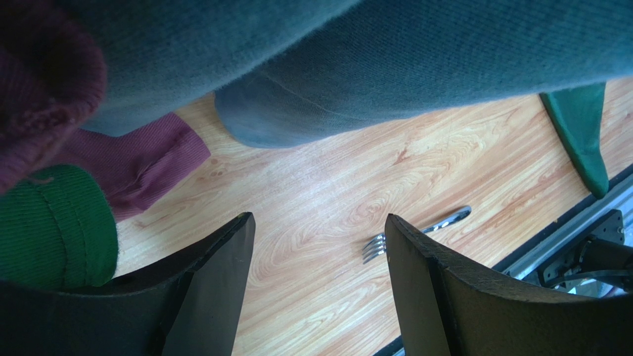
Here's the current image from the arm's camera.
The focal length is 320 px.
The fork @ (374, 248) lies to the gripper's right.
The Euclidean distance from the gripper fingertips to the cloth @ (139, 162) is 18 centimetres.
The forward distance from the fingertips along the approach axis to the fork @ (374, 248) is 9 centimetres.
